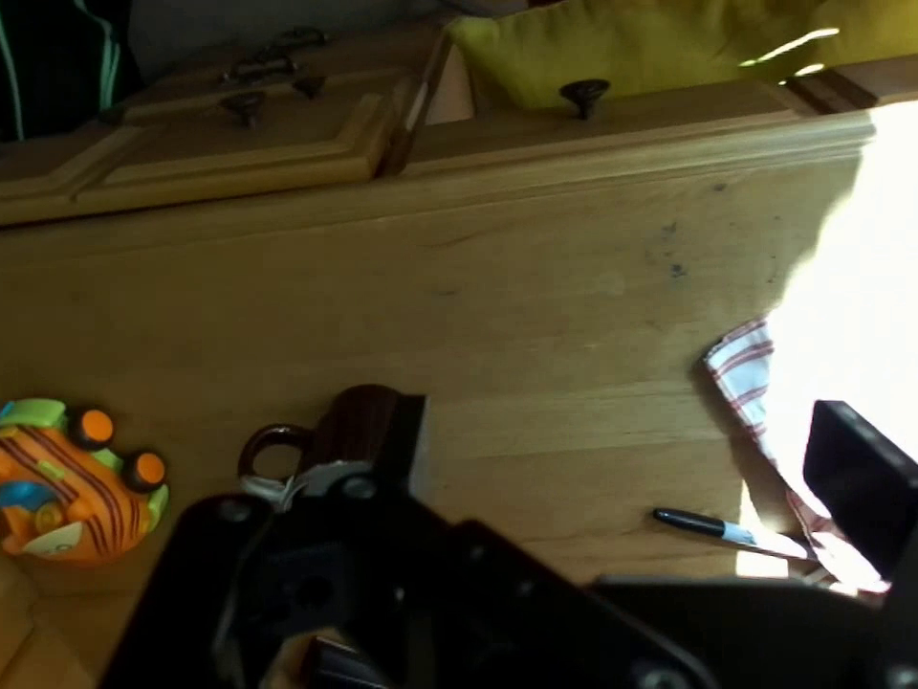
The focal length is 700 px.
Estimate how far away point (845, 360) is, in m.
0.403
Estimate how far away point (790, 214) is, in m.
0.365
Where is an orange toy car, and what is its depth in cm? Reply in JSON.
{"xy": [79, 499], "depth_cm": 43.1}
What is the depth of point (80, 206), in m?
0.395
